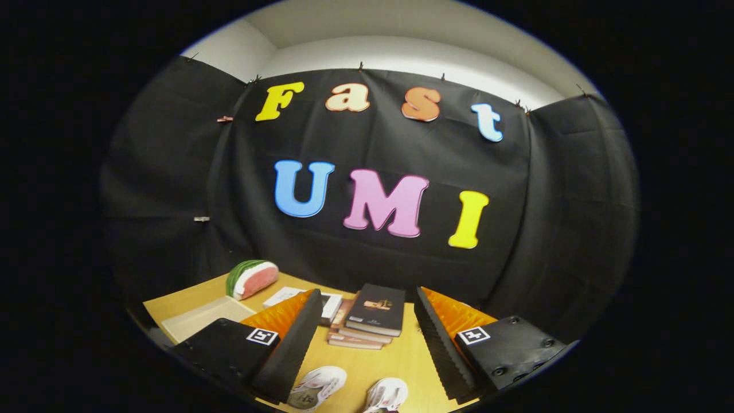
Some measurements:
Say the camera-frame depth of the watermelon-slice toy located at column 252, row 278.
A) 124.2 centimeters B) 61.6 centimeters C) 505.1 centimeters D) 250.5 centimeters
B

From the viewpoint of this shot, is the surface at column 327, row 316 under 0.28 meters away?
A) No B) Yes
A

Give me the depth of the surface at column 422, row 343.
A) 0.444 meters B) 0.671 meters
A

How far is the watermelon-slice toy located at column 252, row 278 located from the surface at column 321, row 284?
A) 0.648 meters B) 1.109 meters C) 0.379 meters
C

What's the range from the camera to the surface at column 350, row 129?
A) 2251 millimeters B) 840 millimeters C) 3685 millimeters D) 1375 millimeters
B

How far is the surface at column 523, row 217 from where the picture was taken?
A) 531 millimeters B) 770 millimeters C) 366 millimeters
B

